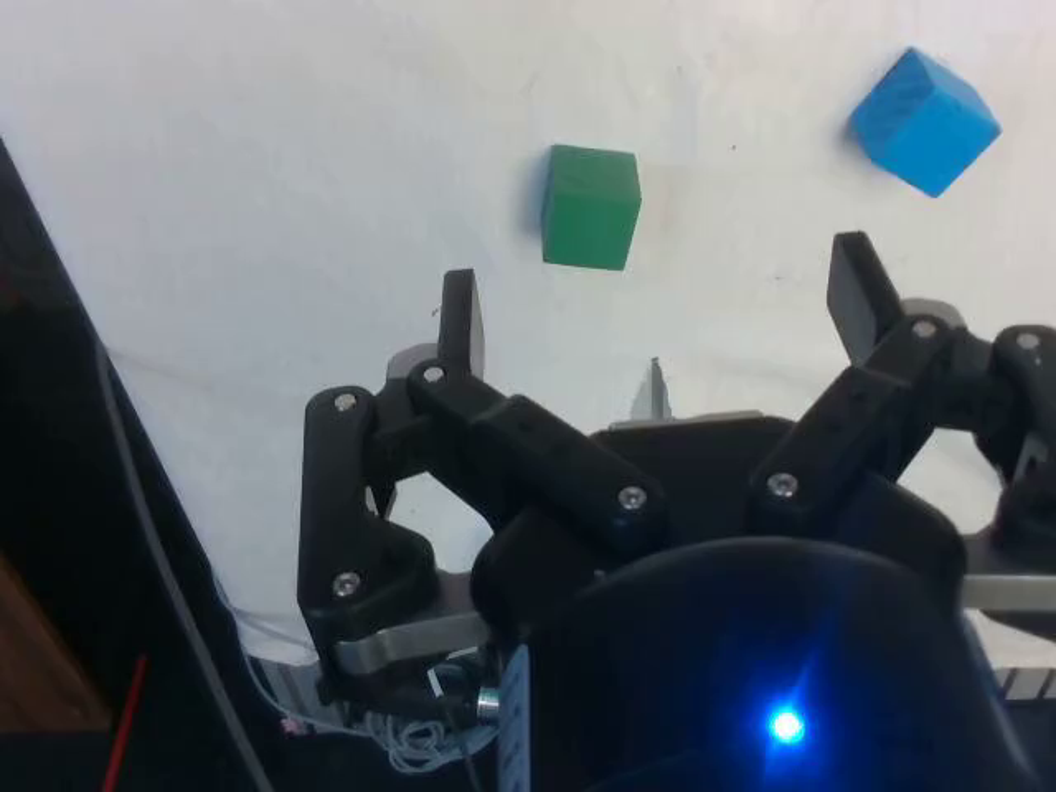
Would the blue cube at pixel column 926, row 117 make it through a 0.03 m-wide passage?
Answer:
No.
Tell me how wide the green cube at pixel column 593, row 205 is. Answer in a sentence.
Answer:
The physical width of the green cube at pixel column 593, row 205 comes out to 0.05 m.
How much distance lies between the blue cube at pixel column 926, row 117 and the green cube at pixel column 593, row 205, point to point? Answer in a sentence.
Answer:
Measured in 3D, the distance from the blue cube at pixel column 926, row 117 to the green cube at pixel column 593, row 205 is 0.18 m.
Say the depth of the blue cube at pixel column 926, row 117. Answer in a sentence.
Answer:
Along the camera's viewing axis, the blue cube at pixel column 926, row 117 is 0.52 m out.
